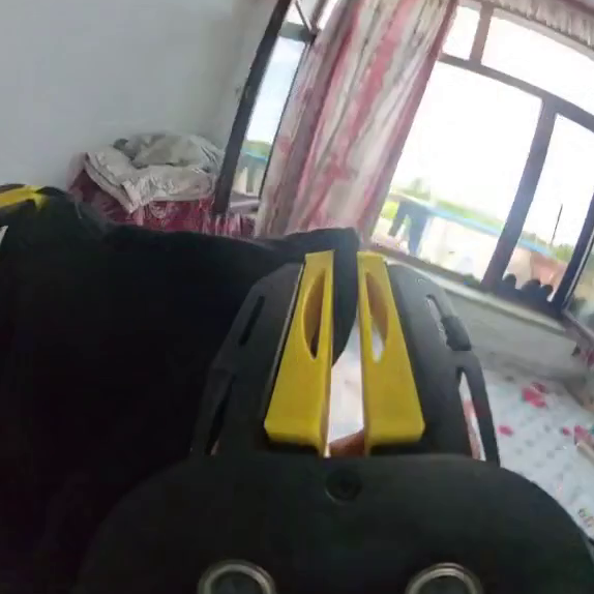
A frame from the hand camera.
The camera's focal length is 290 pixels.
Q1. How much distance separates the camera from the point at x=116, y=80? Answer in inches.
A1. 45.5in.

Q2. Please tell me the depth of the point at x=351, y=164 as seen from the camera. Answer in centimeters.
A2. 178.8cm.

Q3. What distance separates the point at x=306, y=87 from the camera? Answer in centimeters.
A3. 170.3cm.

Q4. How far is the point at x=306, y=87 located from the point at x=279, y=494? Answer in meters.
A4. 2.226m.

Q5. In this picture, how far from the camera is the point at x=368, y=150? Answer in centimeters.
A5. 172.9cm.

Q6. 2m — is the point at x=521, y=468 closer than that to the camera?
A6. Yes.

